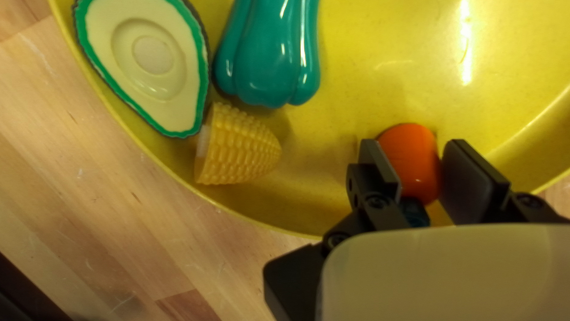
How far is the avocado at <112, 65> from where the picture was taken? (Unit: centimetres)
The camera is 12.6 cm from the avocado at <112, 65>.

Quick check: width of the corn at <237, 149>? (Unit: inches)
Around 1.6 in, I'd say.

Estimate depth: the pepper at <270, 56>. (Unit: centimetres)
12.4 cm.

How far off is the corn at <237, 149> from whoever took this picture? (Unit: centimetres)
It's about 13.5 cm away.

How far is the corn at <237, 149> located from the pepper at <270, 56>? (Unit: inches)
I get 1.6 in.

